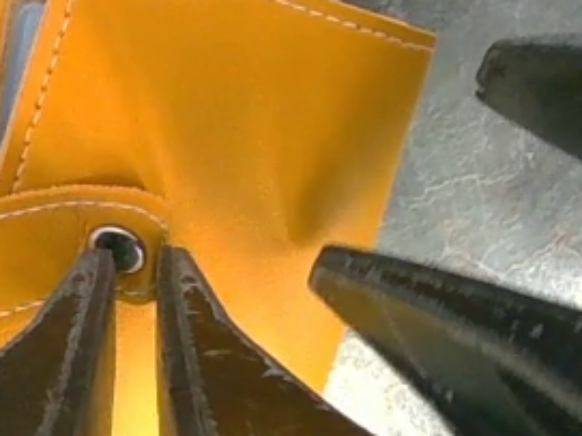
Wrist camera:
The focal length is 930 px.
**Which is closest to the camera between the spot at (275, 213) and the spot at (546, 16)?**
spot at (275, 213)

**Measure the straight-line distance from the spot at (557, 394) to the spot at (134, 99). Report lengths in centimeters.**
7.1

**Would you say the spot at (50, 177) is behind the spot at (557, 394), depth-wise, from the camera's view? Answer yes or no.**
Yes

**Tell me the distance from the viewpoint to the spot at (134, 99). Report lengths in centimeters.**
14.0

